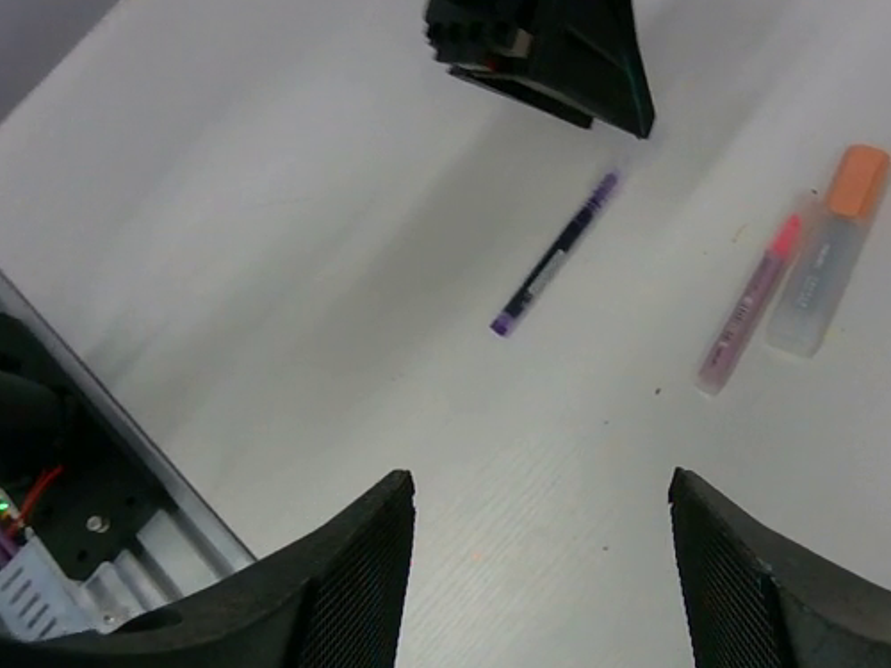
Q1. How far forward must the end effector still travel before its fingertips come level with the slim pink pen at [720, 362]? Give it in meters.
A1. approx. 0.152 m

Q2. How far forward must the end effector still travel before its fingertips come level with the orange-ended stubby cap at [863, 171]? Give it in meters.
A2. approx. 0.230 m

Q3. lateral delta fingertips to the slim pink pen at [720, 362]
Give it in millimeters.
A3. 87 mm to the right

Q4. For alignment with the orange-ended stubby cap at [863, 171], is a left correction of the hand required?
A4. no

